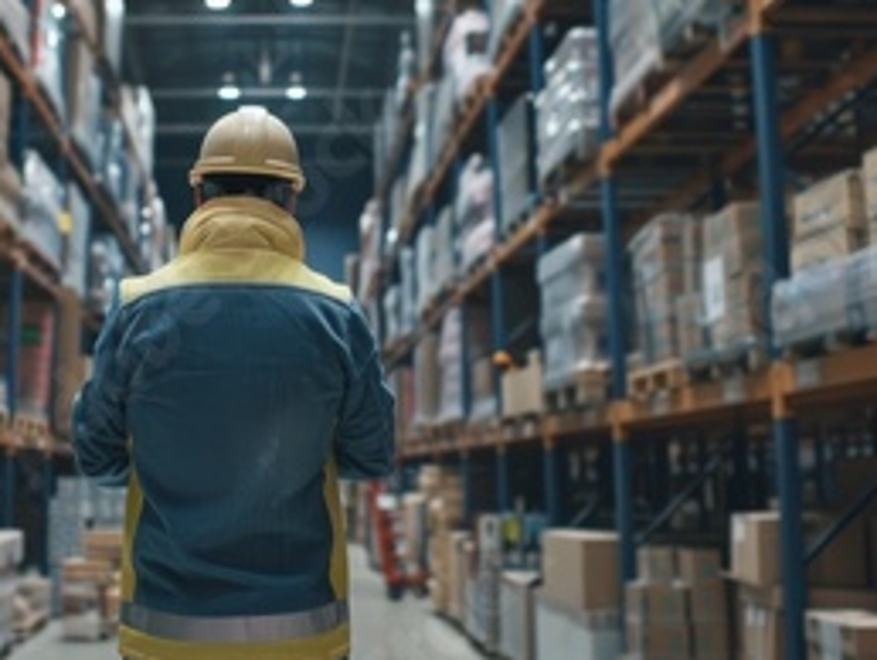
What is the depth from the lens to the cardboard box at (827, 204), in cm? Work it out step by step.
Edge pixels: (789, 210), (863, 195)
Real size across the line of sight ≈ 26.3 cm
Size in pixels = √((863 − 789)² + (210 − 195)²) = 76 px
Focal length ≈ 1340 px
Depth = focal length × real size ÷ size in pixels = 1340 × 26.3 ÷ 76 = 463.7 cm
